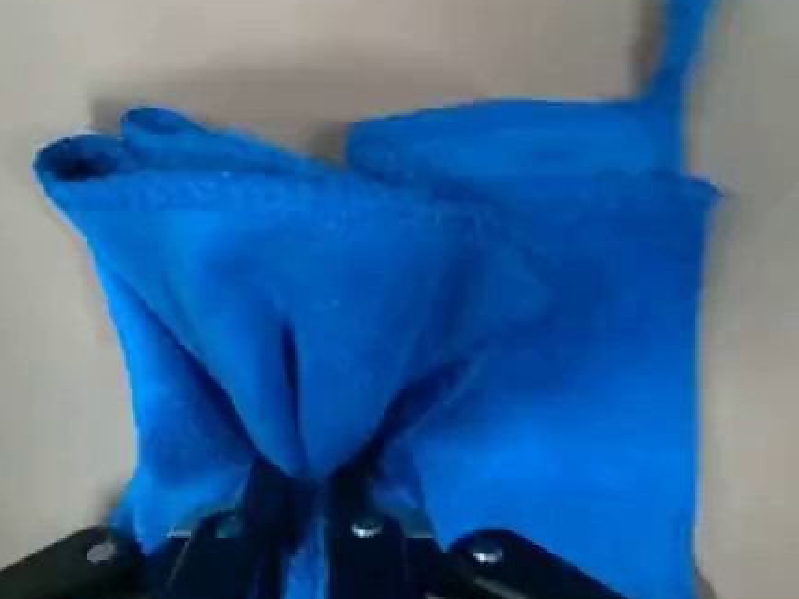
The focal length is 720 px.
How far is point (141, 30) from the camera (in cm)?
14.8
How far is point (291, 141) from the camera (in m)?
0.150
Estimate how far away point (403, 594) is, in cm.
8.6
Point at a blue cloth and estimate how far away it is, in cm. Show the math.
Location: (471, 293)
Edges: (52, 197), (702, 229)
Size in the image = √((702 − 52)² + (229 − 197)²) = 651 px
Actual size ≈ 12.1 cm
Distance = focal length × actual size ÷ size in the image = 720 × 12.1 ÷ 651 = 13.4 cm
